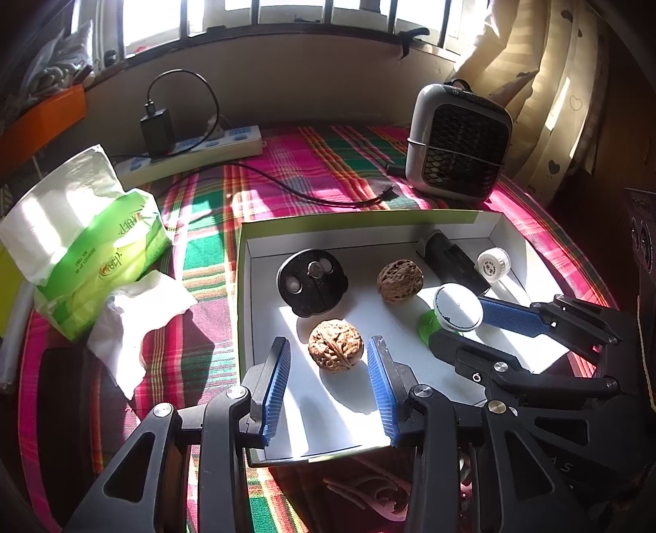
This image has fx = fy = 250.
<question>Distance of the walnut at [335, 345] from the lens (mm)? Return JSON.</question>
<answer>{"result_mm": 123}</answer>
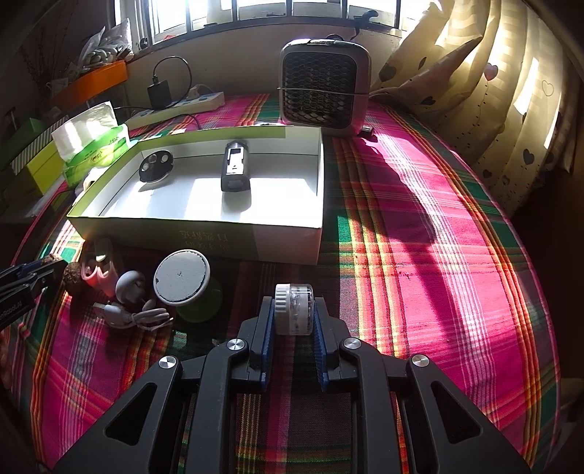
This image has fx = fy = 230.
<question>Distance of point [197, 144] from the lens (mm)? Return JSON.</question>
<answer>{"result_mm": 232}</answer>
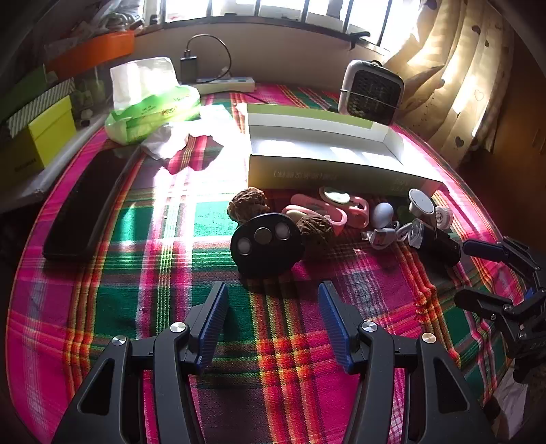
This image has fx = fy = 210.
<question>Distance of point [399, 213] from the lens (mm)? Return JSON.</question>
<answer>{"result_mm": 195}</answer>
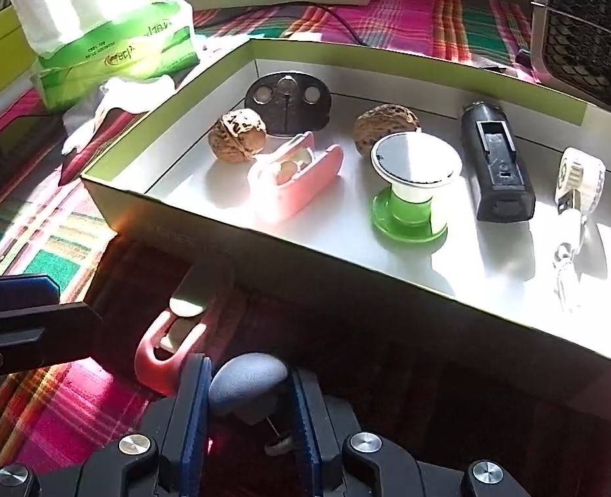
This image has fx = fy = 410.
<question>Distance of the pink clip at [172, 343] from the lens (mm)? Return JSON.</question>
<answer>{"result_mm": 122}</answer>
